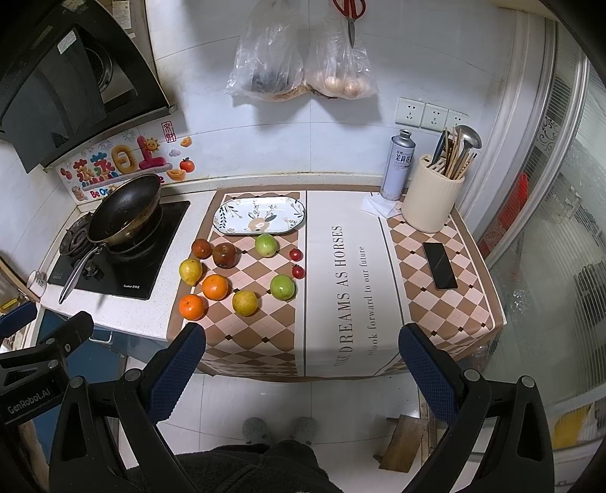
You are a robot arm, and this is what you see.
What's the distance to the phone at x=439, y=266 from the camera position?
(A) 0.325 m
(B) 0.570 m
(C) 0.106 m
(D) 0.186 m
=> B
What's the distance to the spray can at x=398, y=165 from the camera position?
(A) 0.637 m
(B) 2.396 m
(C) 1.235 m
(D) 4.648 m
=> A
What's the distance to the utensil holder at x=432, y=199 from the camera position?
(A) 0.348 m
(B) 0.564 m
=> B
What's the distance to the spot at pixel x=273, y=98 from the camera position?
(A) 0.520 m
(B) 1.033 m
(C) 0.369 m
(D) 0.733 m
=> A
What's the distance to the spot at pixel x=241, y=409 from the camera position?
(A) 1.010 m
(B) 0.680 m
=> A
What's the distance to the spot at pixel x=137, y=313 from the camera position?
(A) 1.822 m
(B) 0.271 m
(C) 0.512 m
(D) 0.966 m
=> C
